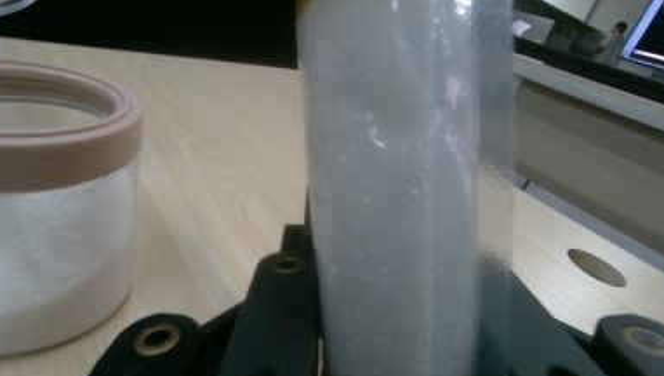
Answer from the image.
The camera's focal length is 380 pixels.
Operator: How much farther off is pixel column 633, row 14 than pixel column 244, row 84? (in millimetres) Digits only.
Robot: 1646
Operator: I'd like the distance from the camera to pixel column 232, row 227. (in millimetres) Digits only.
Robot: 251
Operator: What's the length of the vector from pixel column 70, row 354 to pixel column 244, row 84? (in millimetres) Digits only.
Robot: 445
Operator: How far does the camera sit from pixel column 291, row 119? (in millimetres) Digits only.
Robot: 467
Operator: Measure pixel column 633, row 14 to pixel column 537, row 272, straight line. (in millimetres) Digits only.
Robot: 2671
